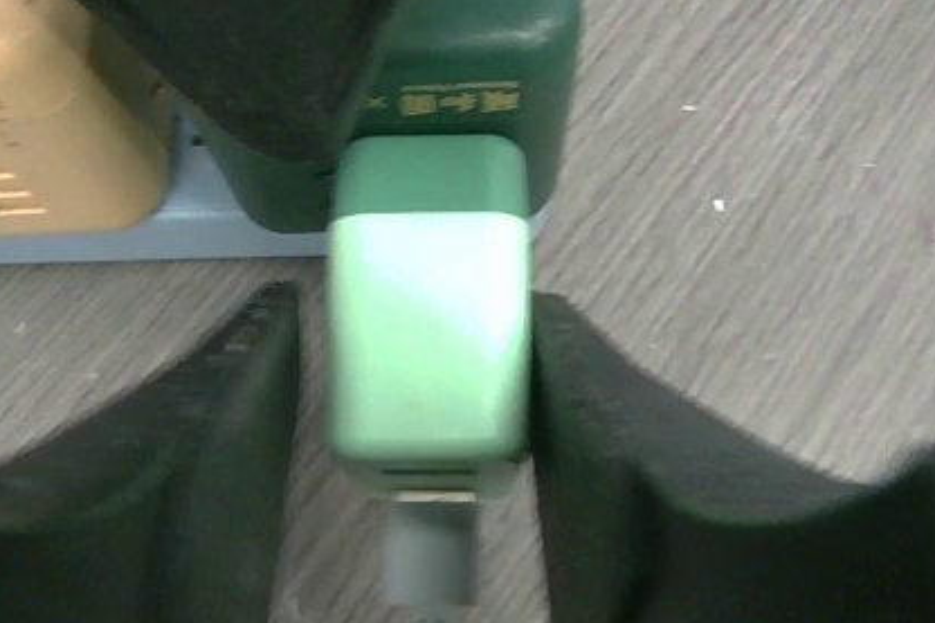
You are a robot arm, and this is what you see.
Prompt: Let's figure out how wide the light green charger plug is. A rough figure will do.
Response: 26 millimeters

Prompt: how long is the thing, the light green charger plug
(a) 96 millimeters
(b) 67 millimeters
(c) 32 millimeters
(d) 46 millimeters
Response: (d)

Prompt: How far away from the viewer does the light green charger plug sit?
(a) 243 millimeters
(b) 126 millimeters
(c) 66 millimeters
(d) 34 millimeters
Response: (b)

